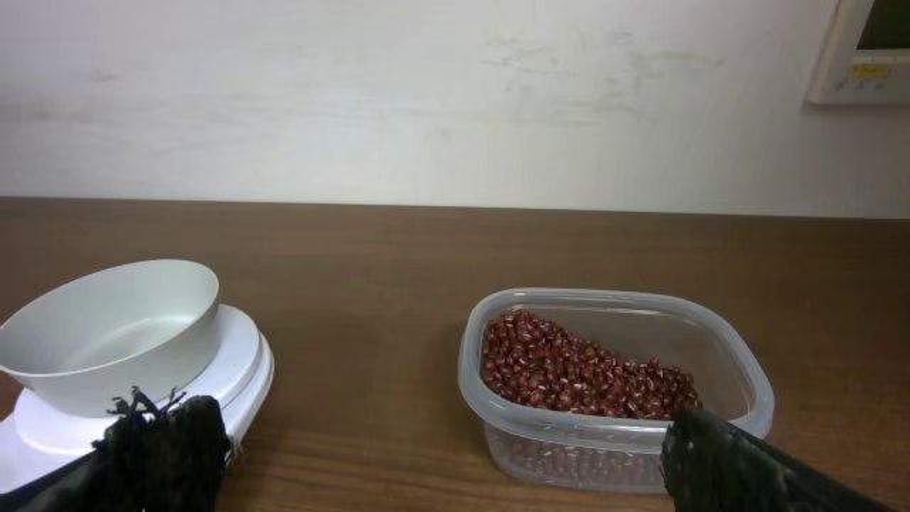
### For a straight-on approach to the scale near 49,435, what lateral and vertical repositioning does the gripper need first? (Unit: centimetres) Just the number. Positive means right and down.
(-23.4, 13.5)

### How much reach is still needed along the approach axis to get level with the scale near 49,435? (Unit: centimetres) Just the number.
12.4

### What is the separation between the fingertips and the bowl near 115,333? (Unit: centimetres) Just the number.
33.9

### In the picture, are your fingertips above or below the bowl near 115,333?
below

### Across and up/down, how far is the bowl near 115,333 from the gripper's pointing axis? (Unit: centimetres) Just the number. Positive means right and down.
(-24.4, 11.8)

